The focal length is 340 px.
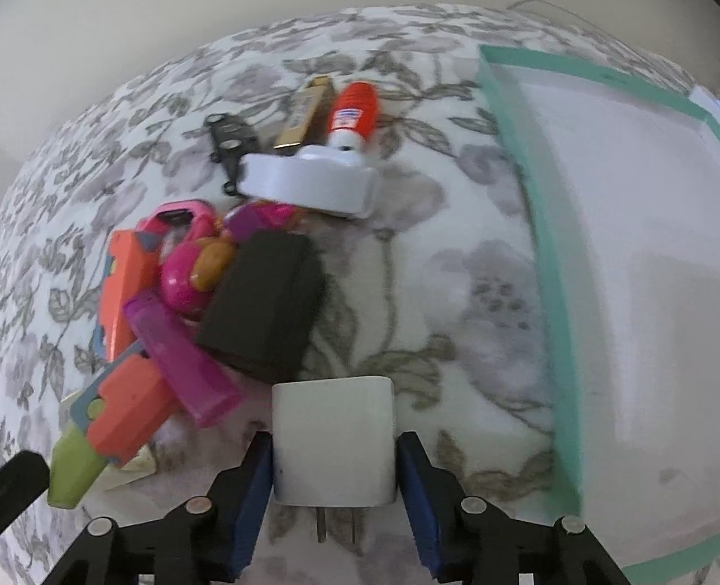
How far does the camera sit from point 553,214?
14.6cm

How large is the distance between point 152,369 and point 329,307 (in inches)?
3.10

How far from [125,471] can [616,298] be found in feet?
0.810

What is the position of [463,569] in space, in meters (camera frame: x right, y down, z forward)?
(0.024, 0.058, 0.054)

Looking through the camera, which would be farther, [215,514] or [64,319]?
[64,319]

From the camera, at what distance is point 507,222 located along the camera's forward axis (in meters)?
0.151

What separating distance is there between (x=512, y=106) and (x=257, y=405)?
0.228 metres

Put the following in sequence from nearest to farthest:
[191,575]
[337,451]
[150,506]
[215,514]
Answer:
1. [191,575]
2. [215,514]
3. [337,451]
4. [150,506]

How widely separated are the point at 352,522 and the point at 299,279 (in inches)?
3.61

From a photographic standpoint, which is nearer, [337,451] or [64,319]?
[337,451]

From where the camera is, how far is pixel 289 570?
99 millimetres

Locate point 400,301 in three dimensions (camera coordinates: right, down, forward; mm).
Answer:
(17, 4, 142)

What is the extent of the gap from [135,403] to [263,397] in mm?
54

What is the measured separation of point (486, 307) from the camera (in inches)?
5.31

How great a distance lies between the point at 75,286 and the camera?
196 mm

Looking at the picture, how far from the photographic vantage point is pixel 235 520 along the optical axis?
0.205 feet

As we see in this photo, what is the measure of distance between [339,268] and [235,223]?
0.050m

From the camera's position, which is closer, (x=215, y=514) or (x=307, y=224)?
(x=215, y=514)

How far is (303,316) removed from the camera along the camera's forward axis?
12.8 centimetres

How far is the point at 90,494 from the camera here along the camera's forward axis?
0.123 meters

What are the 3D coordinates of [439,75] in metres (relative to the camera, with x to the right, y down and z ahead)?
(0.061, -0.164, 0.214)

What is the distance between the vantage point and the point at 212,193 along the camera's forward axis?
19.7 centimetres

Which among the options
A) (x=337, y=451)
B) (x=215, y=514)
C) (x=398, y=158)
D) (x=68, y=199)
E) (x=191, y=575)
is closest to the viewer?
(x=191, y=575)
